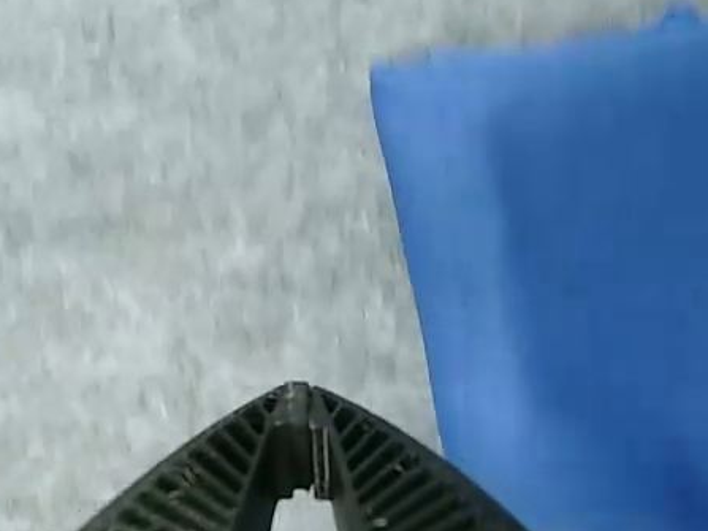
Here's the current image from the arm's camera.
Query: Tell me the distance between the camera and point x=407, y=411. Measure in inches. Just the number.
Result: 7.3
Query: I need the actual distance from point x=239, y=275 to point x=347, y=390, not the on-screen one. Measure in inches. Just the number.
Result: 1.6
Query: Do you think point x=350, y=113 or point x=696, y=159 is closer to the camera?
Result: point x=696, y=159
Query: If I'm looking through this camera, how far away is point x=582, y=211 (inches)? Just the number.
Result: 5.9
Query: Where along the depth axis is point x=347, y=390, counting from the camera (inches)? Just the number.
Result: 7.3
Query: How far does point x=239, y=275 lie from the point of view of this shot (inches)? Just the number.
Result: 7.2
